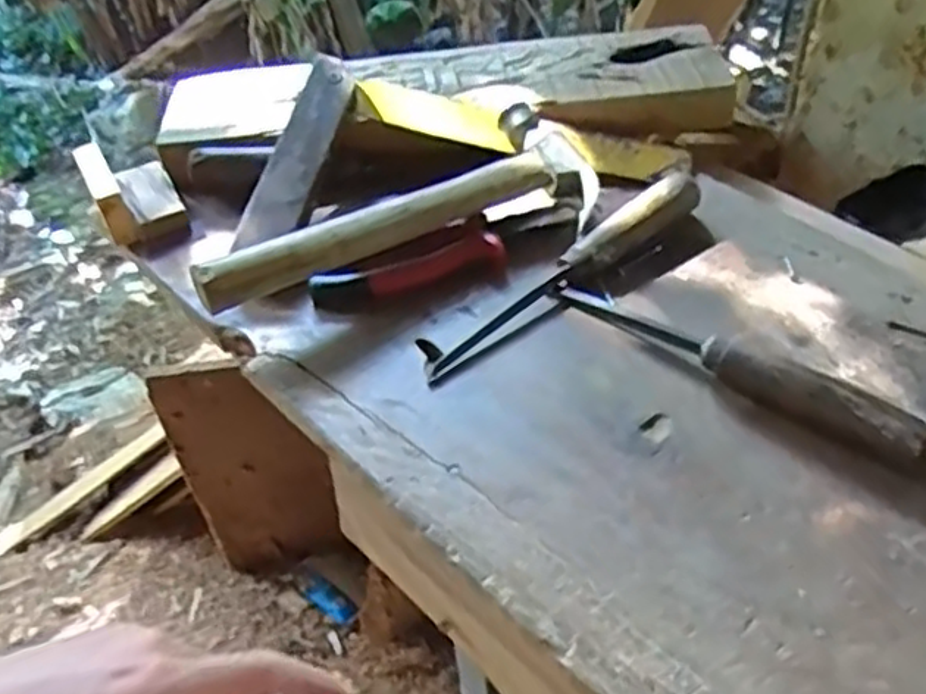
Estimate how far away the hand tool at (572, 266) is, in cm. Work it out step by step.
Edges: (428, 371), (697, 181)
True size across the view ≈ 21.4 cm
Size in the image = √((697 - 428)² + (371 - 181)²) = 329 px
Focal length ≈ 870 px
Distance from the camera = focal length · true size / size in the image = 870 · 21.4 / 329 = 56.6 cm
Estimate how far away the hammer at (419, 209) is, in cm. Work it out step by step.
Edges: (191, 270), (593, 168)
True size across the view ≈ 28.2 cm
Size in the image = √((593 - 191)² + (270 - 168)²) = 415 px
Distance from the camera = focal length · true size / size in the image = 870 · 28.2 / 415 = 59.1 cm
